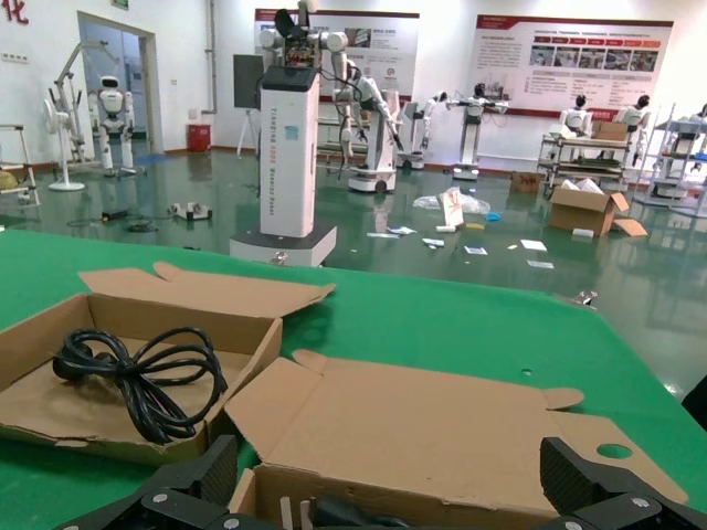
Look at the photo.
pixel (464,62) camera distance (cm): 624
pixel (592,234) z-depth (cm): 438
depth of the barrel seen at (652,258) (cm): Not found
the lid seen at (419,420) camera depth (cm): 38
